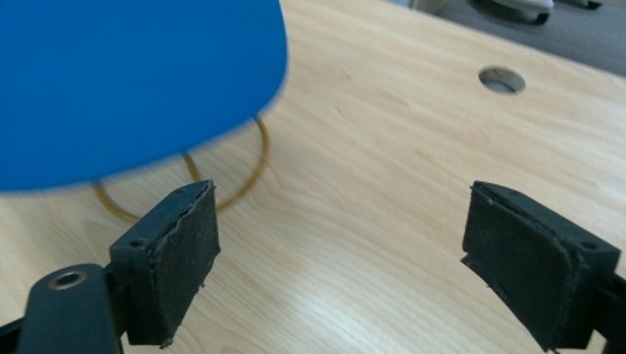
the spot at x=400, y=300 depth (centimetres)	22
depth reading for the spot at x=408, y=158 (centimetres)	29
the spot at x=613, y=133 z distance from camera (centimetres)	31
the spot at x=580, y=49 depth (centimetres)	144
the spot at x=350, y=139 camera depth (centimetres)	31
the spot at x=225, y=59 z distance from camera (centimetres)	14
the spot at x=300, y=98 depth (centimetres)	35
Euclidean distance the spot at x=408, y=158 to the spot at x=580, y=49 (centimetres)	170
